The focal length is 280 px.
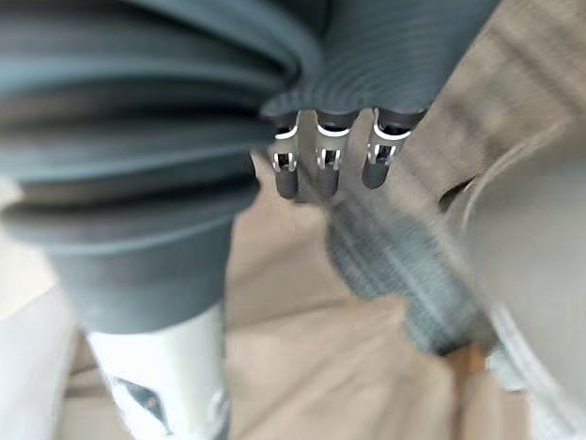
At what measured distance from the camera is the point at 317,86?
78 mm

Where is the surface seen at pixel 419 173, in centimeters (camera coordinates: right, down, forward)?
(23.6, -8.7, 54.0)

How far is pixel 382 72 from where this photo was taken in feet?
0.26

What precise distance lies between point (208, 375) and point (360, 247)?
0.55m

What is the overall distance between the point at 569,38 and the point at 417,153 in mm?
263

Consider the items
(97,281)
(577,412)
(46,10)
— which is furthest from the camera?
(577,412)

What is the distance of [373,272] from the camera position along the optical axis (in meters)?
0.60

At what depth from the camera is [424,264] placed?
0.56 metres

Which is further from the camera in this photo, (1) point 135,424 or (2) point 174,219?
(1) point 135,424

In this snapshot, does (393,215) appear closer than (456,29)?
No

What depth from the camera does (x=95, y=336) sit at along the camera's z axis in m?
0.07

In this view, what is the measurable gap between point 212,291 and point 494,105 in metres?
0.58

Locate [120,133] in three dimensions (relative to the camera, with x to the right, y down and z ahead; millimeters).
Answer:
(-28, -14, 47)

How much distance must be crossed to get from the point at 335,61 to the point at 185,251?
0.06m

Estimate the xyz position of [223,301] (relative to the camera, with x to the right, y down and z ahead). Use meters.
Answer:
(-0.019, 0.022, 0.076)

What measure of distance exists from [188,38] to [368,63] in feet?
0.15

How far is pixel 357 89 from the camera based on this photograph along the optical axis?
0.08m

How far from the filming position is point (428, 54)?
0.07 meters

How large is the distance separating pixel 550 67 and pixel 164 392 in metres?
0.64

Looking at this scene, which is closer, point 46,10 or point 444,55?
point 46,10

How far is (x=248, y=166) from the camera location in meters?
0.07

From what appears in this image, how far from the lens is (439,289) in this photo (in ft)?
1.80

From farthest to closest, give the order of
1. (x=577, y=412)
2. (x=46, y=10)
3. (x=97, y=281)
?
(x=577, y=412) > (x=97, y=281) > (x=46, y=10)
